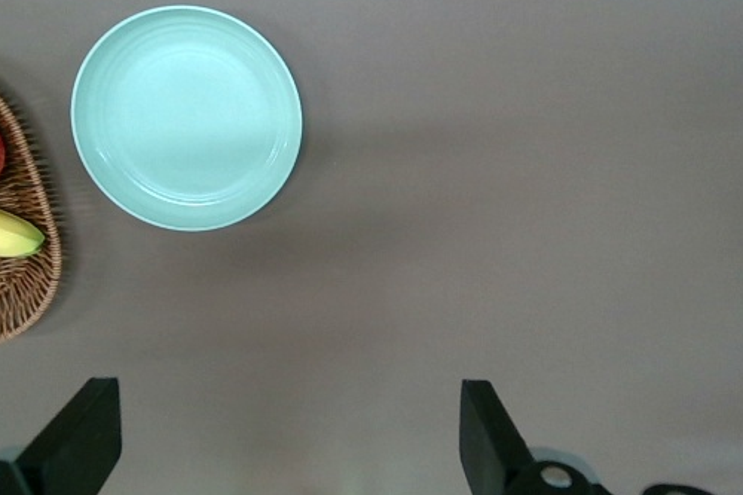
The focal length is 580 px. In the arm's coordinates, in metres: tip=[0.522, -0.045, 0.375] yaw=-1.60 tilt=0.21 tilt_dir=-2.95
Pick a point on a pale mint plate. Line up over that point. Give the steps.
Pale mint plate: at (186, 104)
Spot straight below the gripper: (296, 129)
Offset right in the image ≈ -0.096 m
Offset up in the image ≈ 0.021 m
Image right, in the arm's axes = (cos(yaw), sin(yaw)) = (cos(-1.60), sin(-1.60)) = (-0.029, -1.000)
Image up, in the arm's axes = (-sin(yaw), cos(yaw)) = (1.000, -0.029)
Move = offset right * image right + offset up * image up = -0.096 * (-0.029, -1.000) + 0.021 * (1.000, -0.029) = (0.024, 0.095) m
Target = tip + move = (0.522, -0.045) + (0.024, 0.095) = (0.546, 0.050) m
Distance to move = sqrt(0.024^2 + 0.095^2) = 0.098 m
Lined up to begin with (within 0.02 m)? 0.098 >= 0.02, so no
